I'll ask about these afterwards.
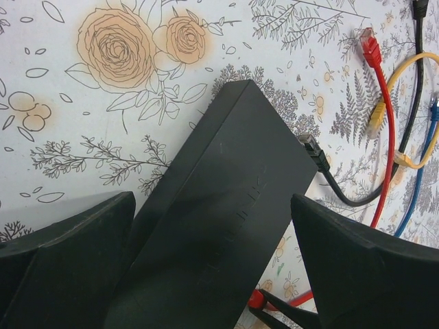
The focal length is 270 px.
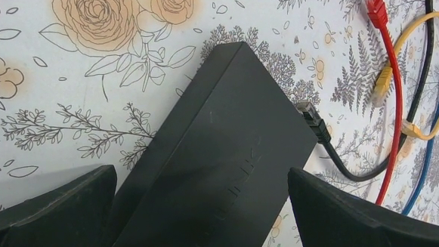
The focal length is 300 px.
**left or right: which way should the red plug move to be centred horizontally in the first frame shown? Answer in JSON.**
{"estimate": "left"}

